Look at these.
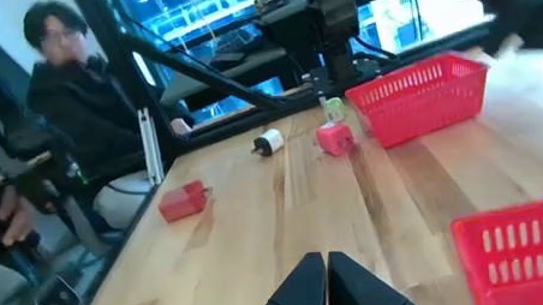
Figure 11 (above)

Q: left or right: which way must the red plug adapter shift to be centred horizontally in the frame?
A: right
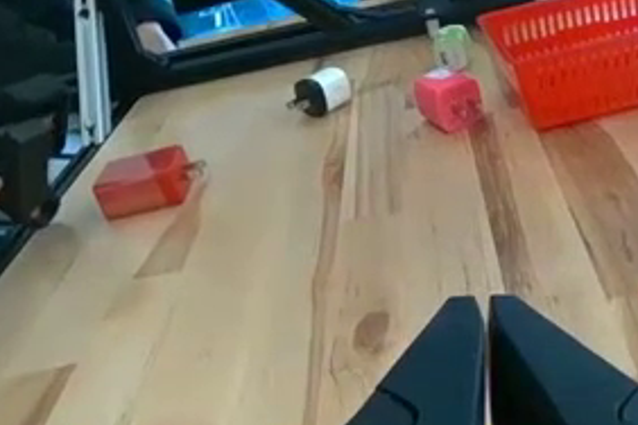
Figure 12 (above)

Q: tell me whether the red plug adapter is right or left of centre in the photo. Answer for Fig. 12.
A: right
